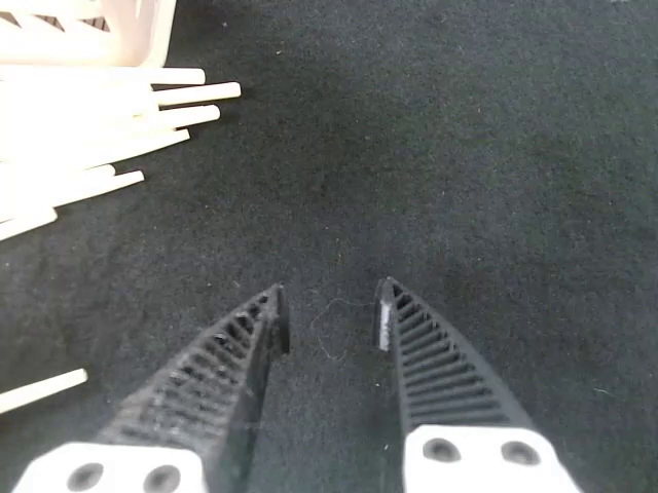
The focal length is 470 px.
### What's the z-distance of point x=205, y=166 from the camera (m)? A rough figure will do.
0.19

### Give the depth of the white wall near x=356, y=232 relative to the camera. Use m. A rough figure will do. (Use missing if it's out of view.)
missing

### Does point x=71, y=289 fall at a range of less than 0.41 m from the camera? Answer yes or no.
yes

